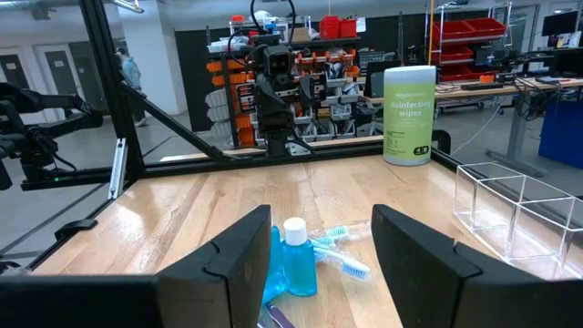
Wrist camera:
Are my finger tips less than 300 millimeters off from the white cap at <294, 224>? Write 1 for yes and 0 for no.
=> 1
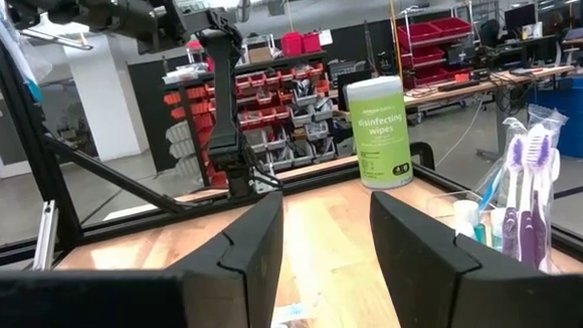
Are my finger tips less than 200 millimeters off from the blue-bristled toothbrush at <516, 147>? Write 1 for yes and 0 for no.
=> 0
